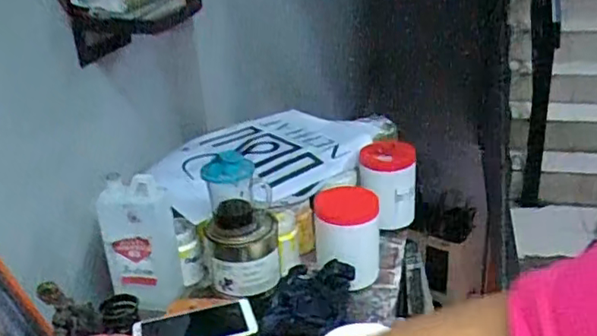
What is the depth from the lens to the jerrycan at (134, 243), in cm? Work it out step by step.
Edges: (138, 174), (162, 311)
Real size across the view ≈ 21.5 cm
Size in the image = √((162 - 138)² + (311 - 174)²) = 139 px
Focal length ≈ 590 px
Distance from the camera = focal length · real size / size in the image = 590 · 21.5 / 139 = 91.3 cm
